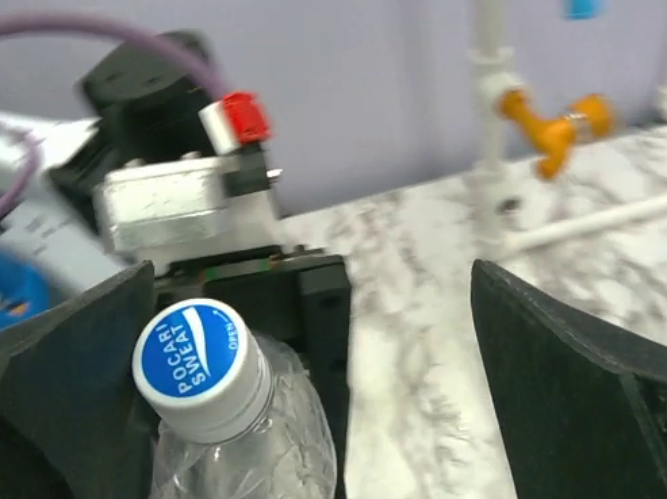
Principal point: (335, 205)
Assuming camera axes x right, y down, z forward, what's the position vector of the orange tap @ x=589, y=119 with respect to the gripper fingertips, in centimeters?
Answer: (21.5, -9.0, 28.5)
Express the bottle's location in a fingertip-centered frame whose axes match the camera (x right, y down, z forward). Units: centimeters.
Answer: (-1.8, 4.4, -1.2)
